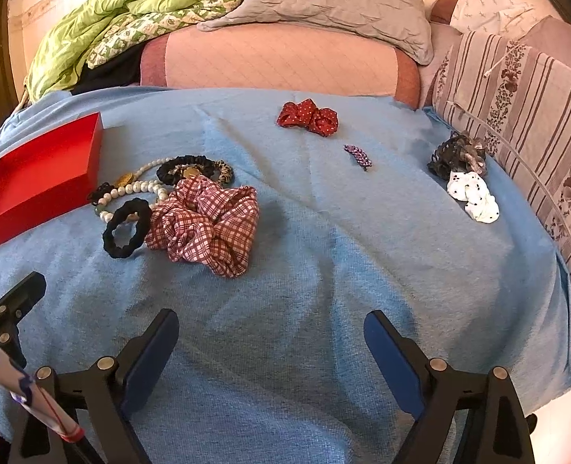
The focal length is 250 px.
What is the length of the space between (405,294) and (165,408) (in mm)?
172

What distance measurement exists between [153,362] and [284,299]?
9.8cm

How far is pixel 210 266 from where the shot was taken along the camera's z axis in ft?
0.475

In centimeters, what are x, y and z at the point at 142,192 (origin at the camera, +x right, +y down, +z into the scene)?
(-14.5, -4.2, 22.2)

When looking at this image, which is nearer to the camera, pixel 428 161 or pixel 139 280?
pixel 139 280

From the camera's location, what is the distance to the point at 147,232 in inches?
6.12

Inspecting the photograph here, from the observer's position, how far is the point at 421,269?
0.188 m

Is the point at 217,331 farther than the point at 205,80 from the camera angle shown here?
No

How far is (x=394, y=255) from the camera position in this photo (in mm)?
196

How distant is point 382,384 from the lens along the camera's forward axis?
0.379 feet

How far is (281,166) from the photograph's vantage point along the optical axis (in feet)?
0.894

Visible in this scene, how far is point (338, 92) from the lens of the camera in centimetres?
57.7

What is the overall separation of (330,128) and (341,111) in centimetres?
16.0

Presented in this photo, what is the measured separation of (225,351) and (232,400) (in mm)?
30

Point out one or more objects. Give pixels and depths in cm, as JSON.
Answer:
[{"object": "red scrunchie", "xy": [308, 118], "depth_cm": 33.2}, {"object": "white scrunchie", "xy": [473, 196], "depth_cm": 24.6}, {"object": "checked scrunchie", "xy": [207, 226], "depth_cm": 15.0}, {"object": "small clip", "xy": [358, 157], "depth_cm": 30.1}]

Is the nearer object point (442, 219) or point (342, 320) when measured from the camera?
point (342, 320)

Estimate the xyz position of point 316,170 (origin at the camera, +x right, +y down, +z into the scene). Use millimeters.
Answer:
(36, -71, 277)

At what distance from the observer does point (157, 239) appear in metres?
0.161
